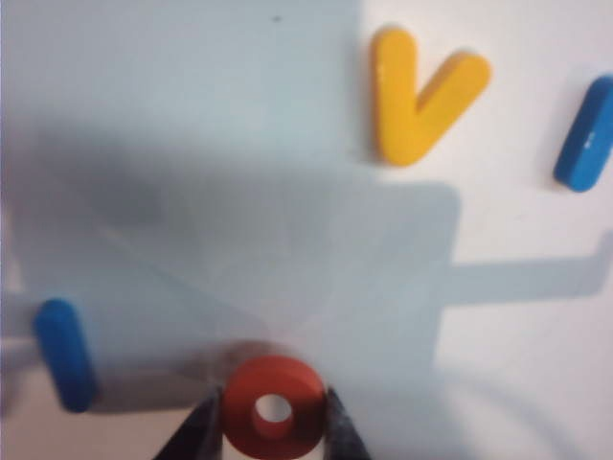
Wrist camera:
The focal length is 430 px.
sensor-to-spot at pixel <524, 76> distance (inches): 3
camera range to the spot at pixel <329, 275> (inches): 4
the spot at pixel <329, 275> distance from the spot at pixel <524, 76> (inches): 2
direct distance the spot at pixel <398, 202>–the spot at pixel <510, 160> (inches): 1
depth at the spot at pixel <398, 202> (inches): 4
range the spot at pixel <155, 155> to the spot at pixel <493, 252> (inches): 3
